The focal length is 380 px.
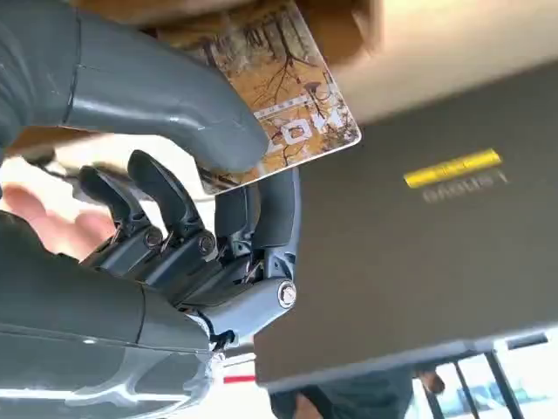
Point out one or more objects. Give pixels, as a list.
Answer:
- card (283, 97)

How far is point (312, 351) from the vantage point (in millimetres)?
243

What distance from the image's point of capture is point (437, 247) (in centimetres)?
27.1

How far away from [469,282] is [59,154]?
1.197ft

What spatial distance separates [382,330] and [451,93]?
0.272 m

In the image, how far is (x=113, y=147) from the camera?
0.362 meters

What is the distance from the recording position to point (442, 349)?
224 mm

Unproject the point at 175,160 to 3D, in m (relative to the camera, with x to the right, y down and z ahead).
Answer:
(-0.112, -0.053, 0.403)

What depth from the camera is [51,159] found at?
357 mm

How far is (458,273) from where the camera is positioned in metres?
0.252

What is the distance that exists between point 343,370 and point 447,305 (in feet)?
0.250

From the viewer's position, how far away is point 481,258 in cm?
25.5

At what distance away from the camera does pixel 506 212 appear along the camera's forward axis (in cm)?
27.4

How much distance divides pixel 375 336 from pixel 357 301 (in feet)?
0.090

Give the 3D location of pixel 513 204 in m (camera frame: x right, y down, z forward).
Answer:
(0.168, -0.003, 0.277)
